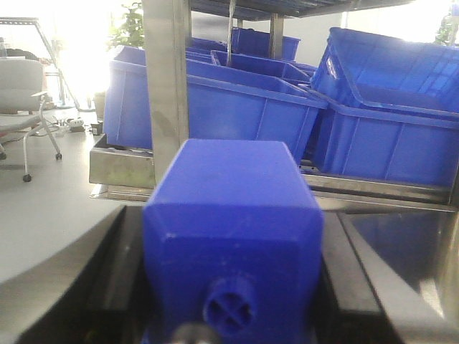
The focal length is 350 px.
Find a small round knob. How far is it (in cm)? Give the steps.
Pixel: (230, 308)
Endpoints: (203, 309), (255, 304)
Size in pixels = sqrt((255 - 203)**2 + (309 - 304)**2) = 52 px
Actual size ~ 1.2 cm
Distance from the camera = focal length * actual size / size in pixels = 350 * 1.2 / 52 = 8.1 cm
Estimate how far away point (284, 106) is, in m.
0.747
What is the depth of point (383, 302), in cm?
7.1
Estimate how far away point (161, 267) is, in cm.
8.0
